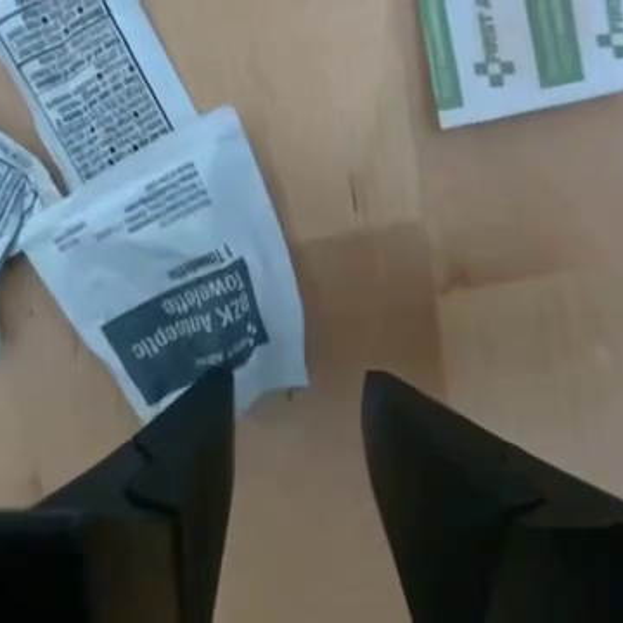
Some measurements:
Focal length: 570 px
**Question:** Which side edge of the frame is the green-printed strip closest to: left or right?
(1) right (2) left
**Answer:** (1) right

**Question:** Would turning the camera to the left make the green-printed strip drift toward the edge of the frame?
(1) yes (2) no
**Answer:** (1) yes

